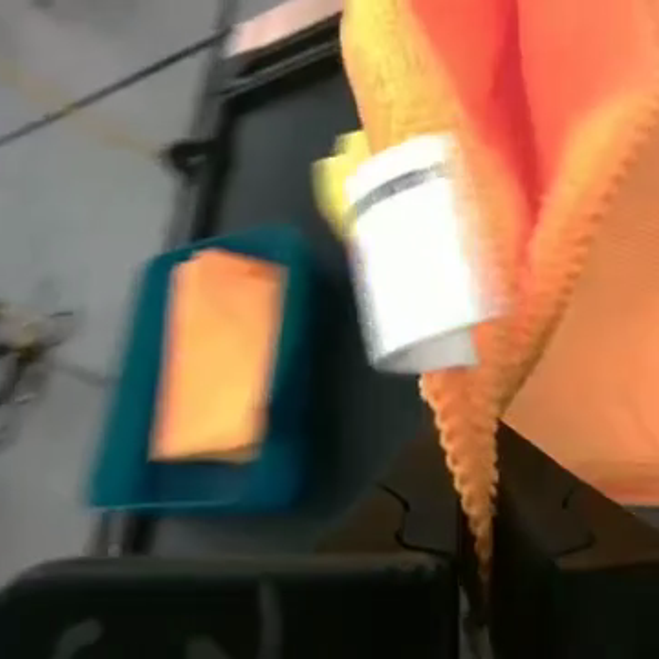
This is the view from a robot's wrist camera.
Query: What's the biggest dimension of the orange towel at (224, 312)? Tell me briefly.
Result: Estimated 18.8 cm.
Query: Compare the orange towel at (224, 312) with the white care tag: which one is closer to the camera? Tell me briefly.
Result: the white care tag
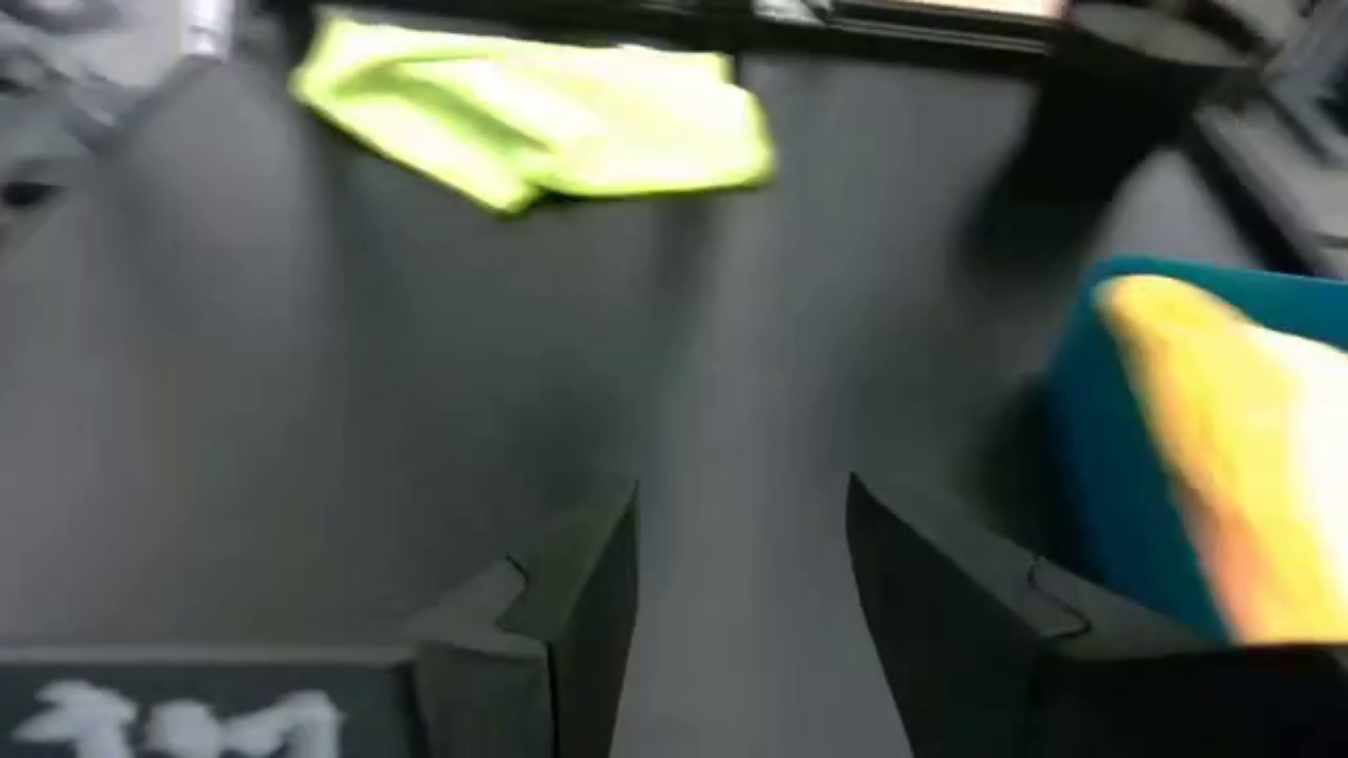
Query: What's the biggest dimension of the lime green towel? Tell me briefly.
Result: Estimated 31.3 cm.
